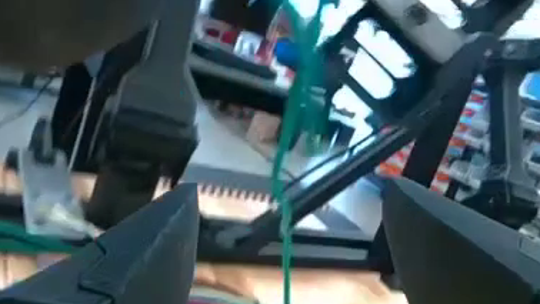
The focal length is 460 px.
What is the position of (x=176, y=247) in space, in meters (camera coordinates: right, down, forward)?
(-0.018, 0.018, 0.091)

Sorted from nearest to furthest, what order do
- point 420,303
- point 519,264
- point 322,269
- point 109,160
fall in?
point 519,264
point 420,303
point 109,160
point 322,269

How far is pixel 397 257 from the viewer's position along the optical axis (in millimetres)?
99

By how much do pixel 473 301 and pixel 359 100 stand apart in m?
0.09

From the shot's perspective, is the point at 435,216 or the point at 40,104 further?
the point at 40,104

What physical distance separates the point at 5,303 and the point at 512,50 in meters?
0.83

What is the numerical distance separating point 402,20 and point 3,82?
11.527ft

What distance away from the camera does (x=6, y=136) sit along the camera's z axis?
95.36 inches

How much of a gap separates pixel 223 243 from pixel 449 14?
0.38m

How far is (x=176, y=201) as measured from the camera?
0.302ft

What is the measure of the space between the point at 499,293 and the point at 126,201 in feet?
1.28

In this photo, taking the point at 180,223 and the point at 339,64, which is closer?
the point at 180,223

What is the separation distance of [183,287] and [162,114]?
31.8 cm

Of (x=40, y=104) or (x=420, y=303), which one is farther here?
(x=40, y=104)

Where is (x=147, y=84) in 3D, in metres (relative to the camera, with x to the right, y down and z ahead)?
(-0.109, -0.060, 0.403)

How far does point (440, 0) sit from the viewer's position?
0.15 m

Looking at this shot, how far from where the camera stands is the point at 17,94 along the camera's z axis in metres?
3.08

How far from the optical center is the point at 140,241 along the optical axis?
2.91 inches

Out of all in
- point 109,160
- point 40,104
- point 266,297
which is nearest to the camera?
point 109,160

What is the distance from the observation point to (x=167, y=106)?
0.41m

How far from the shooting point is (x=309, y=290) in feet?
1.67

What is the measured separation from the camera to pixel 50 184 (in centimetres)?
45.5

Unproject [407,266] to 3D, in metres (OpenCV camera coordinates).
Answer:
(0.027, 0.022, 0.095)
